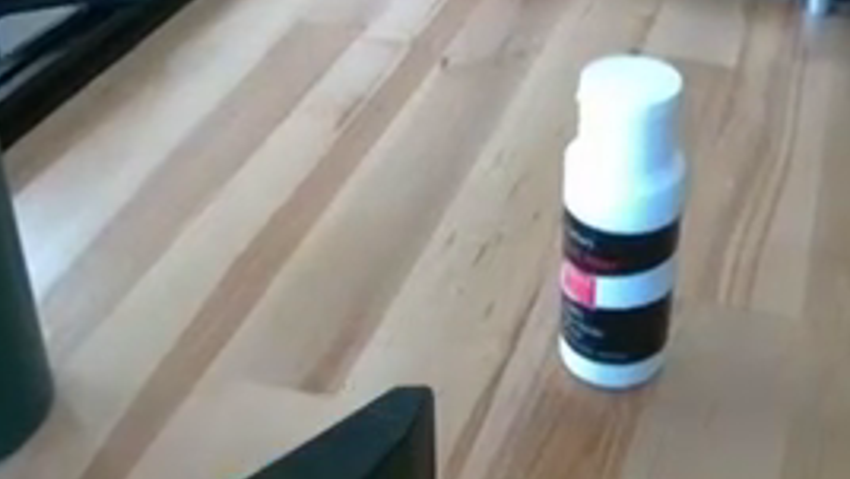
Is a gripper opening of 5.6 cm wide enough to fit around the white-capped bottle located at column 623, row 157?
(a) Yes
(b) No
a
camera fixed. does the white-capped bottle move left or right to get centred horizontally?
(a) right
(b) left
b
